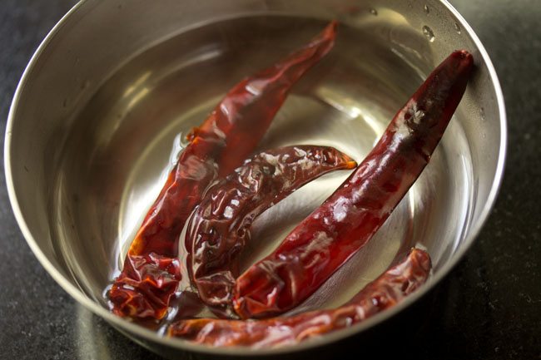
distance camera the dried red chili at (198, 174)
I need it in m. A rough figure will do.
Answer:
0.21
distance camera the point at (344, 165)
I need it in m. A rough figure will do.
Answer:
0.22
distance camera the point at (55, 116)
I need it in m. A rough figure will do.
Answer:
0.22
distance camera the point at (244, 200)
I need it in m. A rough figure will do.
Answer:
0.21
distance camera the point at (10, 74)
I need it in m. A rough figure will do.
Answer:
0.25
